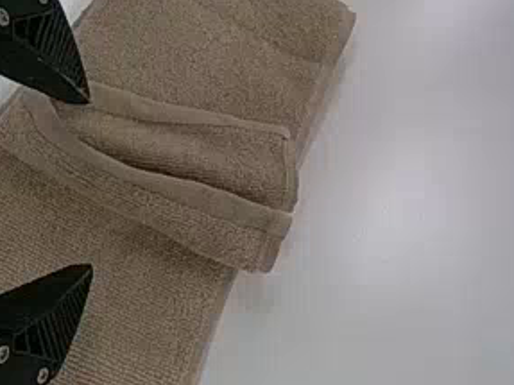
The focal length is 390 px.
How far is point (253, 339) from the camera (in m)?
0.23
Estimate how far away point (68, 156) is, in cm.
20.7
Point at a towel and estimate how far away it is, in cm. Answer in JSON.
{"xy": [137, 185], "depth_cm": 21.2}
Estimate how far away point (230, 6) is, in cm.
28.8
